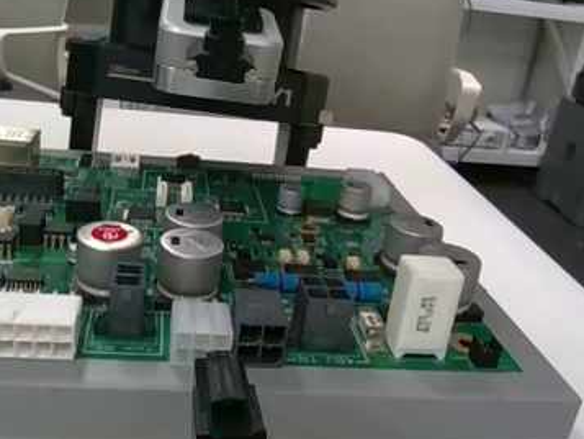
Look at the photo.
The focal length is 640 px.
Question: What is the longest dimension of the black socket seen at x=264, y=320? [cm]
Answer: Approximately 2.0cm.

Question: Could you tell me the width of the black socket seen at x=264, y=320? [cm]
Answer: Approximately 1.3cm.

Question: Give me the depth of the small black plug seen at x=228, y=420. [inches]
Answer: Approximately 4.6in.

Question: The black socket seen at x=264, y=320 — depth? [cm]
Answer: Approximately 15.9cm.

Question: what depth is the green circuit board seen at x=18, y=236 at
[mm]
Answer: Approximately 207mm.

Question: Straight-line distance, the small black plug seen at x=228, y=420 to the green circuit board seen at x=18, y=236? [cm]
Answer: Approximately 11.7cm.

